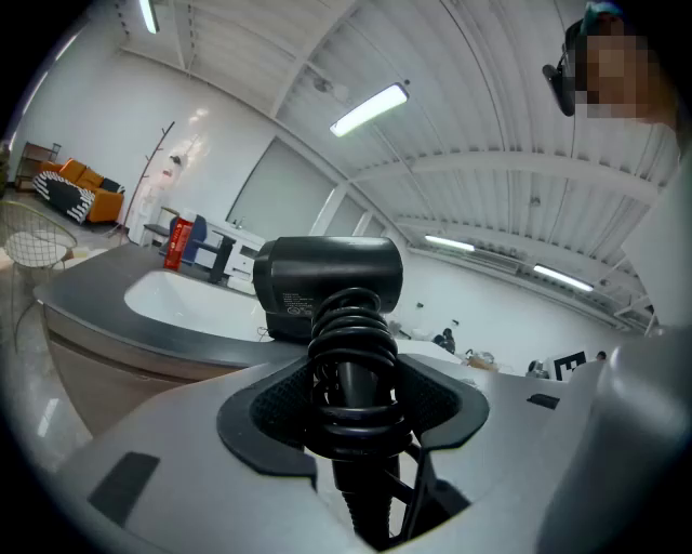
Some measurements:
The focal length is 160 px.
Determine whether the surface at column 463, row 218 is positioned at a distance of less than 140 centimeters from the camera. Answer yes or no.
No
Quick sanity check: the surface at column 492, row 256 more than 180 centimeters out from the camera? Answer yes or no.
Yes
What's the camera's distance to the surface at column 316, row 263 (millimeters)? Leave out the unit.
110
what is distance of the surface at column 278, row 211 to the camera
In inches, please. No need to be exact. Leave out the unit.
114
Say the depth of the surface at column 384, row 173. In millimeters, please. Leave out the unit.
2525
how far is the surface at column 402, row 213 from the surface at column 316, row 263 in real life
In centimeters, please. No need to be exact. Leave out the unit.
449
